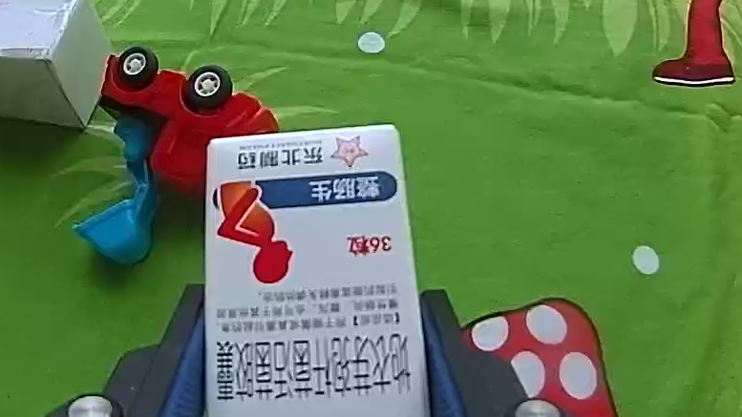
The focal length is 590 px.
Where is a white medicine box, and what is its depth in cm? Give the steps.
Pixel: (314, 290)
Endpoints: (204, 304), (418, 293)
Size in pixels = √((418 − 204)² + (304 − 293)²) = 214 px
Actual size ≈ 4.0 cm
Distance = focal length × actual size ÷ size in pixels = 590 × 4.0 ÷ 214 = 11.0 cm
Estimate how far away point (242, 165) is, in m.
0.121
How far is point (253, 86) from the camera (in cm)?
21.0
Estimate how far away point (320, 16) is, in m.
0.226
